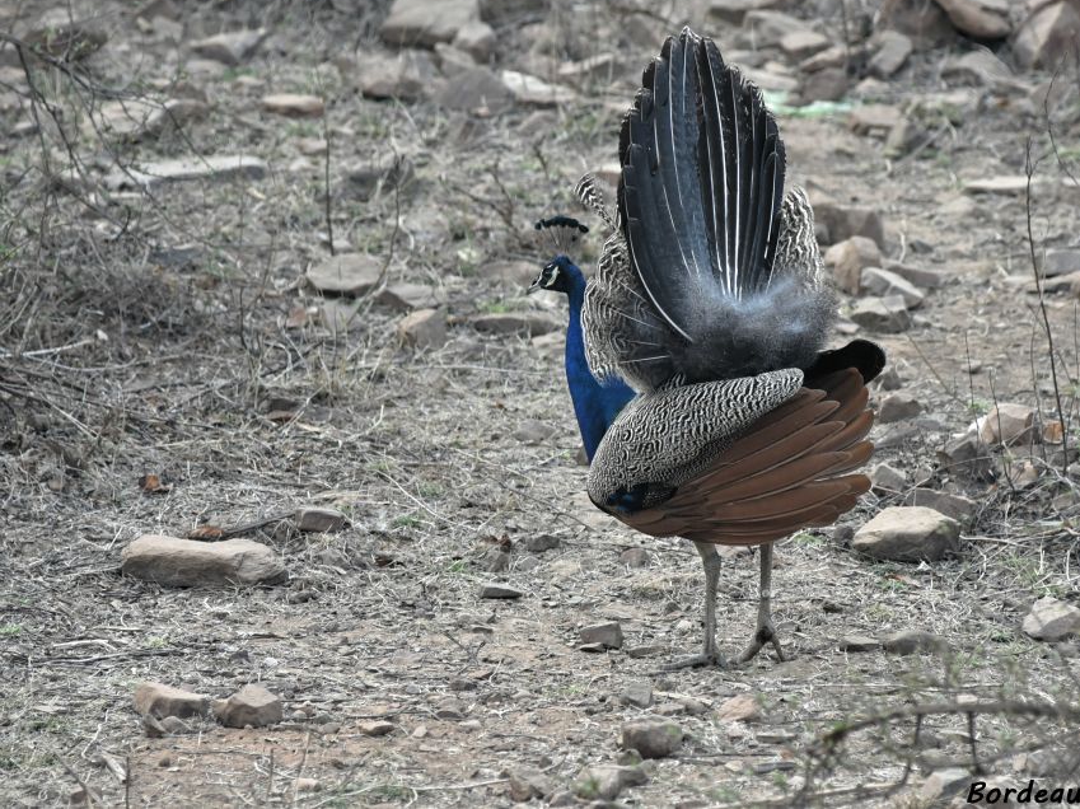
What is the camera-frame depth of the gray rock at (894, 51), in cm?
1850.0
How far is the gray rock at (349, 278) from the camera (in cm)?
1371.9
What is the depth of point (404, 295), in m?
13.586
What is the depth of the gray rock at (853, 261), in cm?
1407.0
